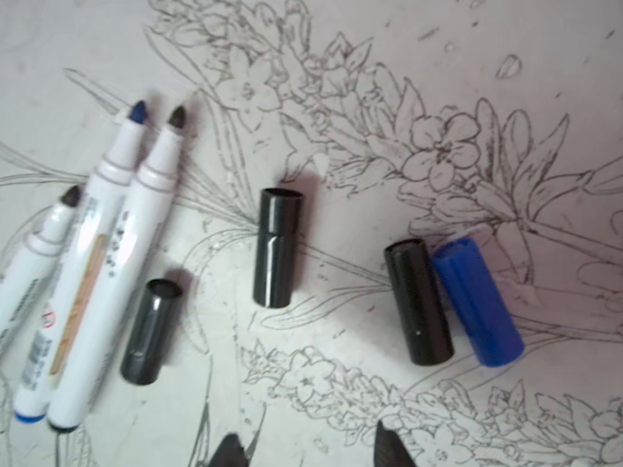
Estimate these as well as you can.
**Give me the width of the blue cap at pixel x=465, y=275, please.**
approx. 13 millimetres

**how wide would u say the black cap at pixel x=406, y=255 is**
approx. 12 millimetres

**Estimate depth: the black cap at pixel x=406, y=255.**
approx. 114 millimetres

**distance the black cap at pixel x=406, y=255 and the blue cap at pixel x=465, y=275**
approx. 17 millimetres

